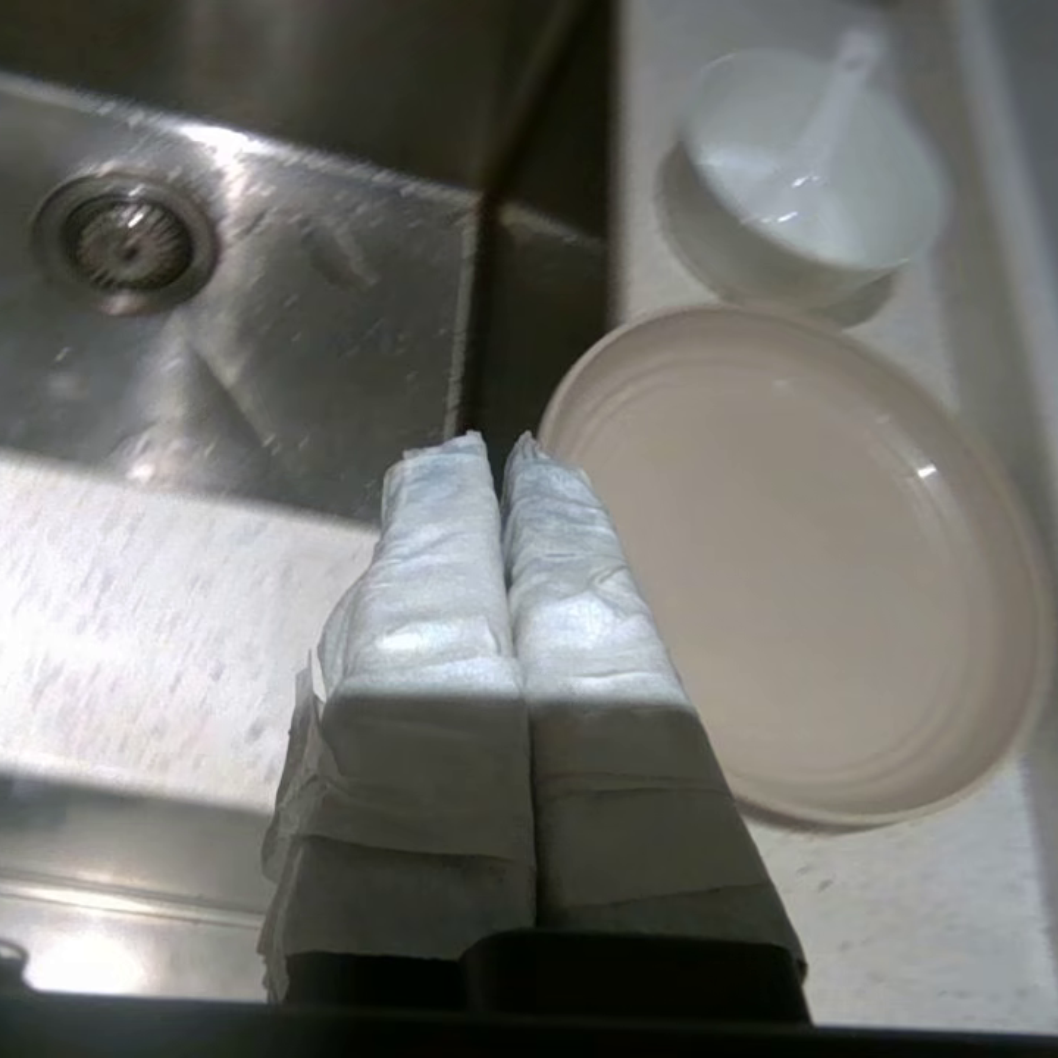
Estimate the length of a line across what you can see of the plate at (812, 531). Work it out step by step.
Physical size ≈ 19.5 cm
Edge pixels: (687, 307), (959, 795)
Size in the image = √((959 - 687)² + (795 - 307)²) = 559 px
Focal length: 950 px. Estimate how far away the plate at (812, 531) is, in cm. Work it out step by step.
Depth = focal length × physical size / size in the image = 950 × 19.5 / 559 = 33.1 cm
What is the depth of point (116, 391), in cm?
58.5
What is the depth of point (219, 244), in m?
0.638
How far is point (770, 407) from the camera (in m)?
0.373
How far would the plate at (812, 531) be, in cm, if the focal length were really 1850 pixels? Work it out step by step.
Depth = focal length × physical size / size in the image = 1850 × 19.5 / 559 = 64.5 cm
